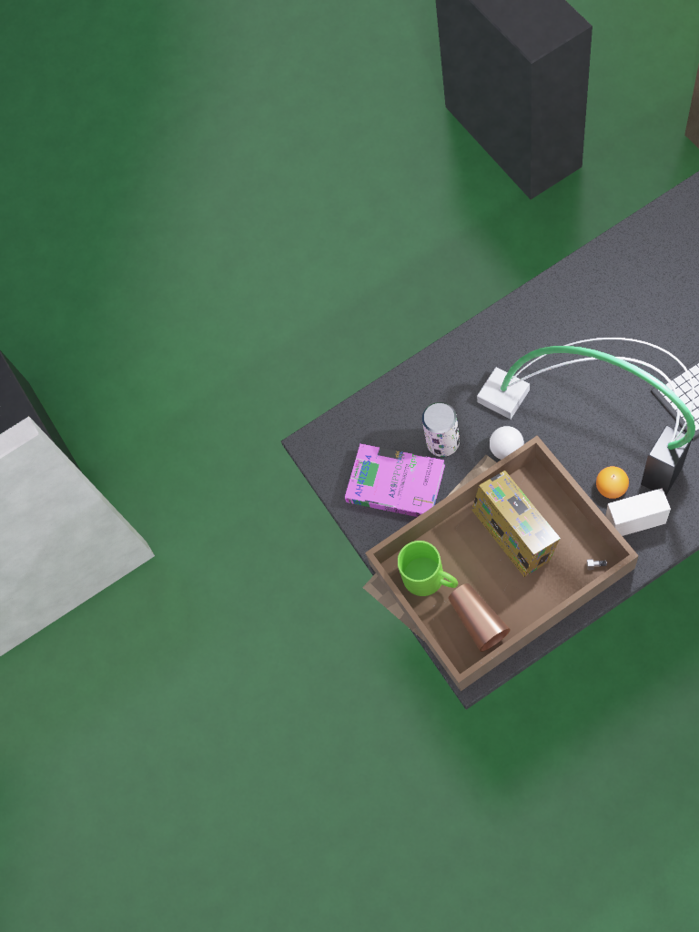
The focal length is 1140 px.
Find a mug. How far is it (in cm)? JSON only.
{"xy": [422, 569], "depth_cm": 217.7}
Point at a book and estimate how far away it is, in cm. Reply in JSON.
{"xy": [394, 481], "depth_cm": 223.6}
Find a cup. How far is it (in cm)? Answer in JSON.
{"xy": [478, 617], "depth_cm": 206.5}
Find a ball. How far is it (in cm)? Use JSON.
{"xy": [505, 441], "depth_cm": 219.2}
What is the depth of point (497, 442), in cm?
219.9
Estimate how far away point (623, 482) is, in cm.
214.3
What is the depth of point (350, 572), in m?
3.159
